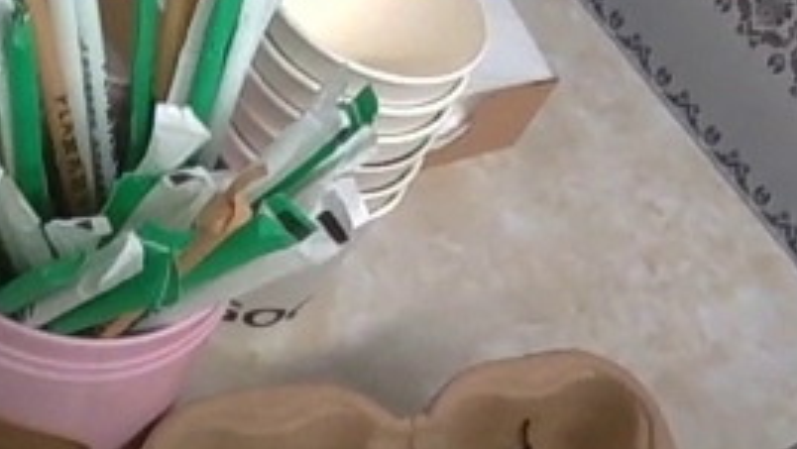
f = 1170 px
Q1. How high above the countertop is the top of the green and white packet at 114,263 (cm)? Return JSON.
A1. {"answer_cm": 21.6}

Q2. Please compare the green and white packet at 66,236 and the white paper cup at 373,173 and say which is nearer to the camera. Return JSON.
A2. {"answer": "green and white packet"}

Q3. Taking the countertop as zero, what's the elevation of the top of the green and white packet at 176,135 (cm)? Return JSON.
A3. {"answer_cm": 23.5}

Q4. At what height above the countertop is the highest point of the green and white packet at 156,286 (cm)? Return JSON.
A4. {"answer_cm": 22.0}

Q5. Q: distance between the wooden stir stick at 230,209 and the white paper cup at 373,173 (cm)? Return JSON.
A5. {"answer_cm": 15.3}

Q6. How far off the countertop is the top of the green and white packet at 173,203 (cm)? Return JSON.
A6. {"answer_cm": 22.2}

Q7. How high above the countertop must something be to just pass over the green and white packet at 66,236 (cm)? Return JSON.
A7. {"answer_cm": 20.8}

